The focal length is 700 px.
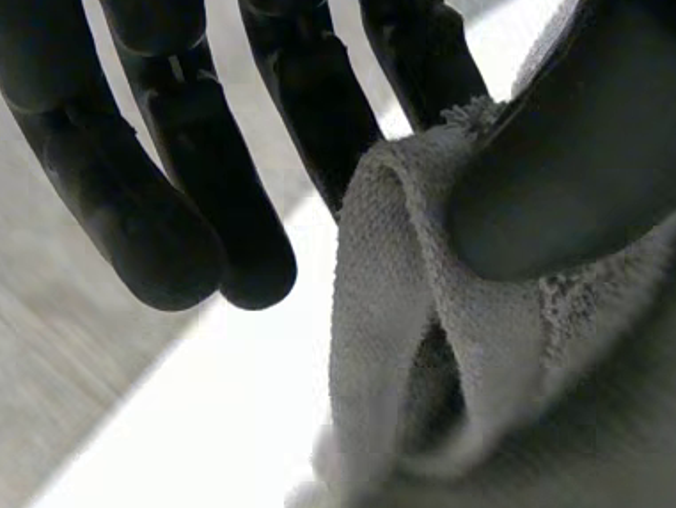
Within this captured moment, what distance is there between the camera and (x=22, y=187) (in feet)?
2.074

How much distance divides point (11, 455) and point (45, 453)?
0.026 meters

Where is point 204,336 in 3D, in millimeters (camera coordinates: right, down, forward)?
(-116, 73, 611)

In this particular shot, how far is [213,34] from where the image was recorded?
76.0 centimetres

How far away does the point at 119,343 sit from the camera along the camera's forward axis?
25.68 inches

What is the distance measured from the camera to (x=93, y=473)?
0.523 meters

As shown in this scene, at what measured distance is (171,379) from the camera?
1.902ft

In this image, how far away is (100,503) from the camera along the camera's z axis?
0.453 meters

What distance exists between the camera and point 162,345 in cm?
67.1

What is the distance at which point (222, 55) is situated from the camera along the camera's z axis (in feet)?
2.499

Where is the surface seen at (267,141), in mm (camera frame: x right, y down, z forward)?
(-76, -121, 773)

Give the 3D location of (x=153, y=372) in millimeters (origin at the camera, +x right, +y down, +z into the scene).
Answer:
(-171, 110, 646)

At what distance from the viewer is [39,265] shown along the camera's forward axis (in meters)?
0.628
